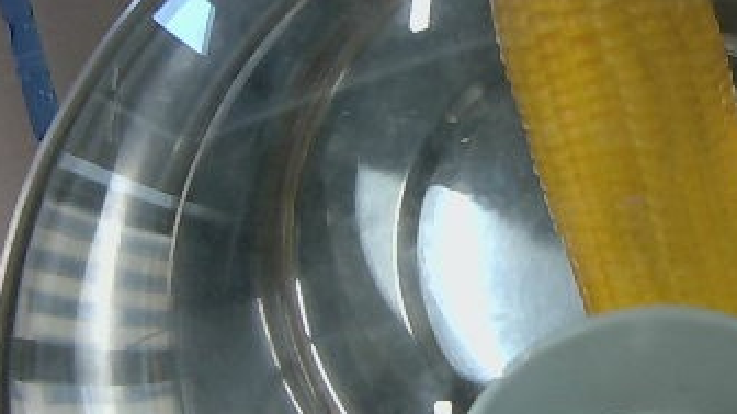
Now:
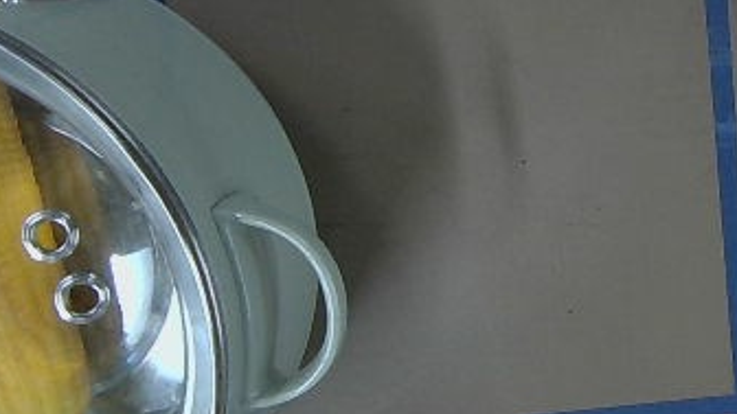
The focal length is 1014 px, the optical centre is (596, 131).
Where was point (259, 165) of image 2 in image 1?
out of view
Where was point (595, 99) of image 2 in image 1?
out of view
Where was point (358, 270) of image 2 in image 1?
out of view
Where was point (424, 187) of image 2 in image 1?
out of view
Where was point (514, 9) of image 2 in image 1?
out of view
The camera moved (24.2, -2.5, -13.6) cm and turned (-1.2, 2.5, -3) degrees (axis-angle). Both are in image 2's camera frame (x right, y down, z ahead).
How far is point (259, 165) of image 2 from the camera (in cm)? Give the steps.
Match in image 1: out of view, so can't triangulate
Estimated depth ≈ 38.5 cm
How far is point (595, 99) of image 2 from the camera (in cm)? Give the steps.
Match in image 1: out of view, so can't triangulate
Estimated depth ≈ 45.6 cm
